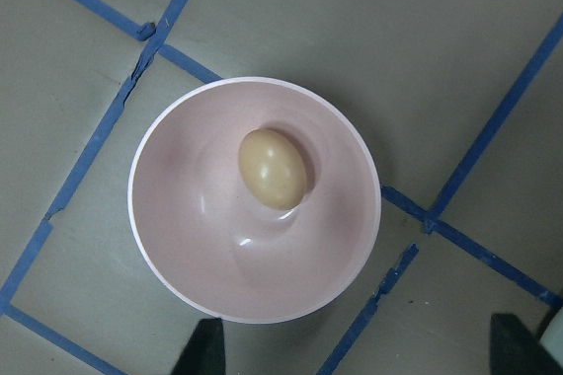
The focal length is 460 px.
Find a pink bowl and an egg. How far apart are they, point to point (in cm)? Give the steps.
Pink bowl: at (244, 261), depth ≈ 30.5 cm
Egg: at (271, 162), depth ≈ 29.8 cm
Offset in the image plane ≈ 6.8 cm
Depth offset = 30.5 − 29.8 = 0.7 cm
Straight-line distance = √(offset in the image plane² + depth offset²) = √(6.8² + 0.7²) = 6.8 cm
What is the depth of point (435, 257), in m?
0.33
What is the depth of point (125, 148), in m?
0.32
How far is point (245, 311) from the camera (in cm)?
27.9
